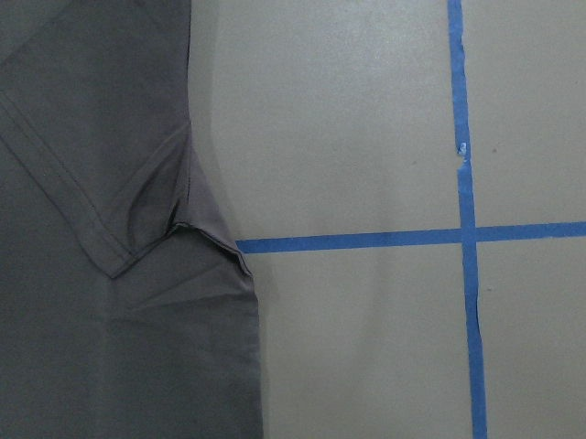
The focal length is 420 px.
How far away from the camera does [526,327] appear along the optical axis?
0.287 meters

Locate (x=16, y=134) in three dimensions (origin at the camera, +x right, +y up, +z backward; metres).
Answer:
(-0.198, 0.060, -0.301)

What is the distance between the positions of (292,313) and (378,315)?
0.059m

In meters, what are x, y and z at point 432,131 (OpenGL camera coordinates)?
(0.096, 0.061, -0.294)

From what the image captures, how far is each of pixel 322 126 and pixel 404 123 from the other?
0.057m

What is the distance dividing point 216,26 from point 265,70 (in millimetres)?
47

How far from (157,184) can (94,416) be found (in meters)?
0.166

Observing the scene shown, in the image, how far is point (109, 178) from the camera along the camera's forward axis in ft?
0.972

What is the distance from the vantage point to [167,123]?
0.975 feet

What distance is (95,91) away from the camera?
30.1 cm

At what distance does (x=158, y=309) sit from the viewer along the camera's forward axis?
0.965ft

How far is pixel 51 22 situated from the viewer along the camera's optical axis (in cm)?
30.5

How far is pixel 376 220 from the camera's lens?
11.56 inches

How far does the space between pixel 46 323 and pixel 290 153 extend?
20.8 cm

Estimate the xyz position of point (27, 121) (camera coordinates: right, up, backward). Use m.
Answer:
(-0.191, 0.069, -0.301)

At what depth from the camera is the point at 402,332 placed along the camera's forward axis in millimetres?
290

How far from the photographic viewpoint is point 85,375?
0.962 feet
